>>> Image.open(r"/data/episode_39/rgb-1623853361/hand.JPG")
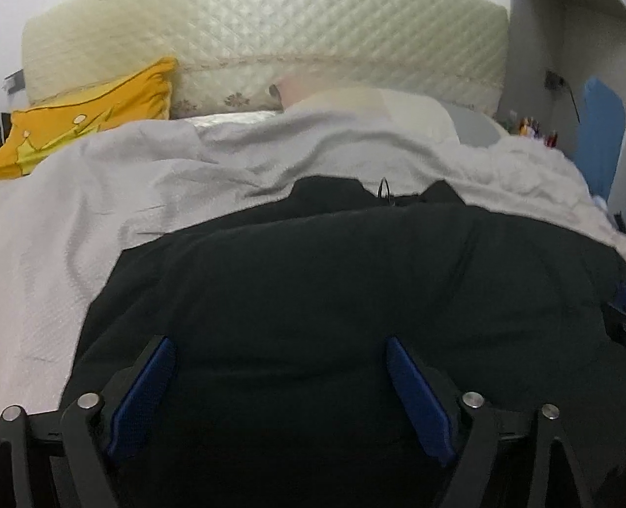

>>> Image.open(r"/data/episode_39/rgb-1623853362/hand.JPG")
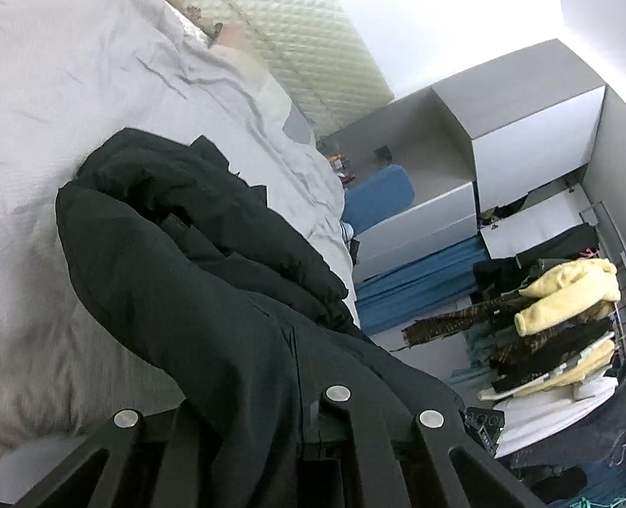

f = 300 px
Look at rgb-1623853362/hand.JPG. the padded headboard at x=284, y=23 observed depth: 100 centimeters
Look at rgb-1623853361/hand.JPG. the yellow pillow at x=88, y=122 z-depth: 55 centimeters
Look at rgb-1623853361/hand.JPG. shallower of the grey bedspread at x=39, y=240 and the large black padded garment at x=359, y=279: the large black padded garment
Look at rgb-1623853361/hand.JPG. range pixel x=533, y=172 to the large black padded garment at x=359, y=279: 63 centimeters
